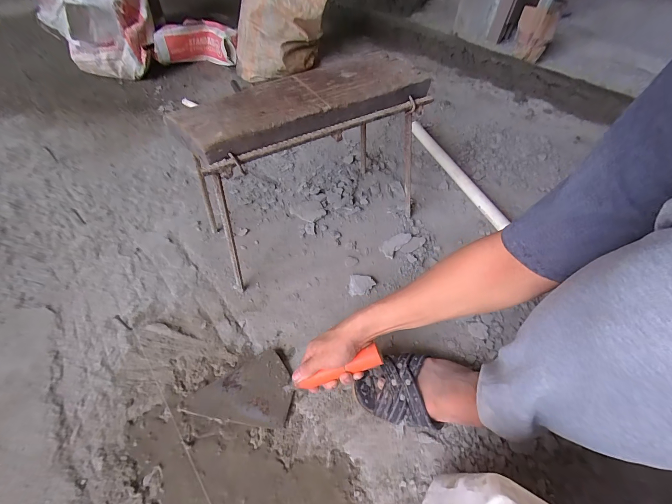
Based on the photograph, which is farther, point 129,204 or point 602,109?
point 602,109

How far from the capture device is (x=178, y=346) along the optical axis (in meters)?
0.532

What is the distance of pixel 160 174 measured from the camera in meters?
0.829

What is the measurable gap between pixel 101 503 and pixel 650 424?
1.949 feet

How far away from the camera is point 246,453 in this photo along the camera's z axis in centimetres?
44.4

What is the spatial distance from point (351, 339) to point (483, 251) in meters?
0.199

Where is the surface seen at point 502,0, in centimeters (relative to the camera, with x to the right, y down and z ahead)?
(75.2, -113.4, 135.9)

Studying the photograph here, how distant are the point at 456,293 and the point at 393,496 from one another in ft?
1.006

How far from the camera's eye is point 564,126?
1.011 metres

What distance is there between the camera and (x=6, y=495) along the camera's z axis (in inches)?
15.79

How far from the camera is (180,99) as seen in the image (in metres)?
1.027

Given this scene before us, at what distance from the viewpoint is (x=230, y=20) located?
57.17 inches

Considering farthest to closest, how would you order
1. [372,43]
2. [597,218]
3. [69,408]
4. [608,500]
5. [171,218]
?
[372,43]
[171,218]
[69,408]
[608,500]
[597,218]

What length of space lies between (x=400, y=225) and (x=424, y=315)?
14.29 inches

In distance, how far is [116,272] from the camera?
62.7 centimetres

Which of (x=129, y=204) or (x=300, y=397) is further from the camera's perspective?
(x=129, y=204)

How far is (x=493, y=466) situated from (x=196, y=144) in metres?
0.614

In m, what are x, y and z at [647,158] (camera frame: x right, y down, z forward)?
(0.206, -0.062, 0.199)

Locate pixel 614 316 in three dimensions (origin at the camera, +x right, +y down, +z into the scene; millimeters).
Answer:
(147, 34, 159)

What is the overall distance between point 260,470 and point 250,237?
1.414 feet

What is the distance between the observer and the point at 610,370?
6.64 inches

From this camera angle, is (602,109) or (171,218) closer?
(171,218)

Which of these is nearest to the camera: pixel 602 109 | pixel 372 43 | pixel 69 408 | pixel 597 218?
pixel 597 218
